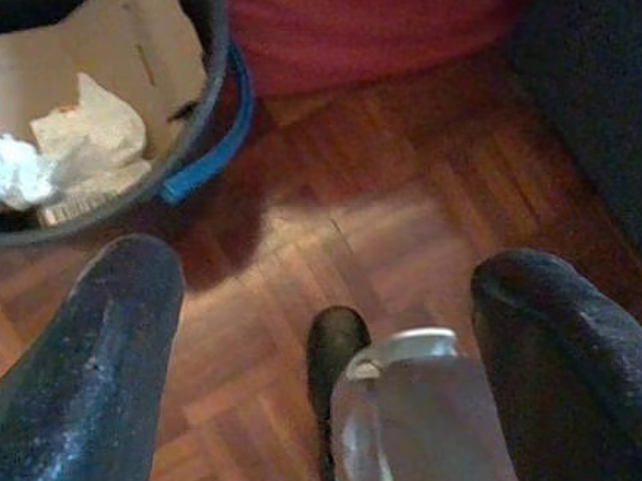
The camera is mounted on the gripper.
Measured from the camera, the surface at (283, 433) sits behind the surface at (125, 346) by 57.0 cm.
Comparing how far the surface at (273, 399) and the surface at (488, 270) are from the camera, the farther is the surface at (273, 399).
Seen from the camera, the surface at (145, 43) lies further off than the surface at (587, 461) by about 44.0 cm.
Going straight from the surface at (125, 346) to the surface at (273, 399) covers 59.7 cm.
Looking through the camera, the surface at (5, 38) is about 52.5 cm away.
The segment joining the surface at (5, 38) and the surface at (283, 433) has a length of 48.3 cm.
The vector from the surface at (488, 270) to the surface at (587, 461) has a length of 3.6 cm.
